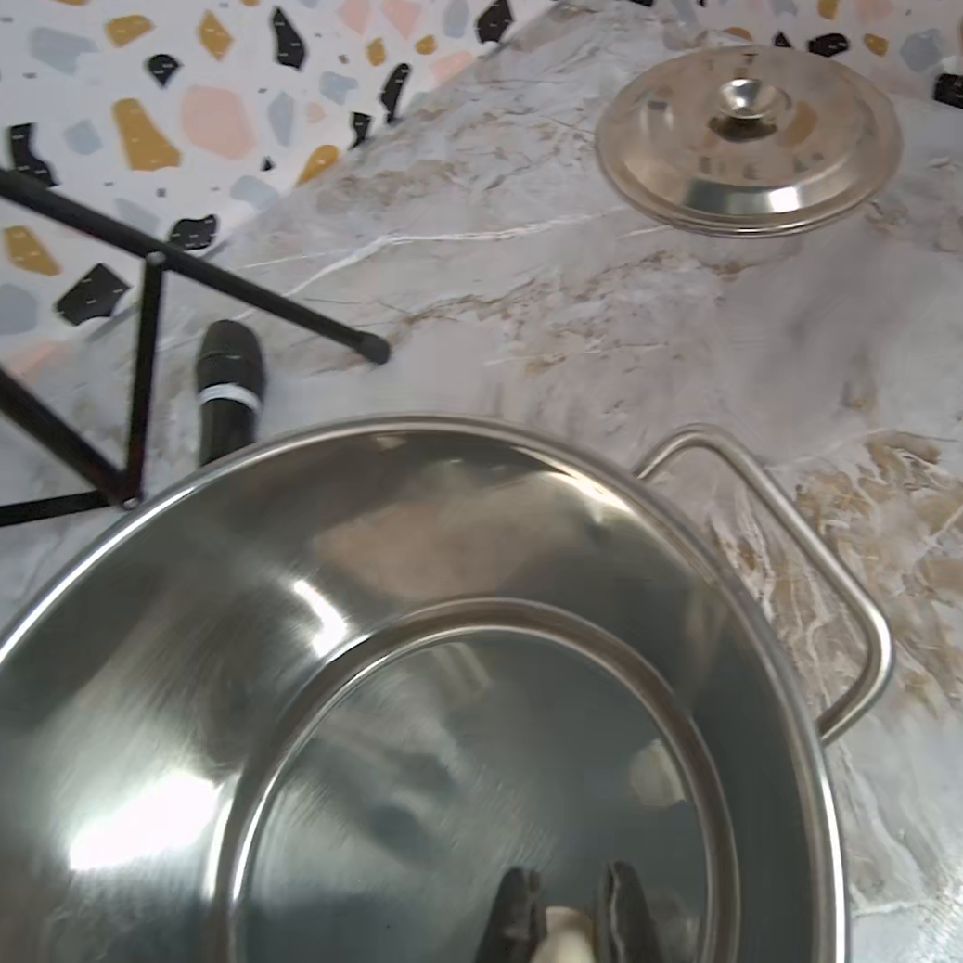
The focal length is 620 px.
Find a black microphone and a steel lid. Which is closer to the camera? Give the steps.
Black microphone: at (228, 366), depth ≈ 42.8 cm
Steel lid: at (748, 142), depth ≈ 53.9 cm
Depths: 42.8 < 53.9
Closer to the camera: black microphone
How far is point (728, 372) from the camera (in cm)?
44.4
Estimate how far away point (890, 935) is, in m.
0.287
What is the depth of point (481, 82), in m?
0.640
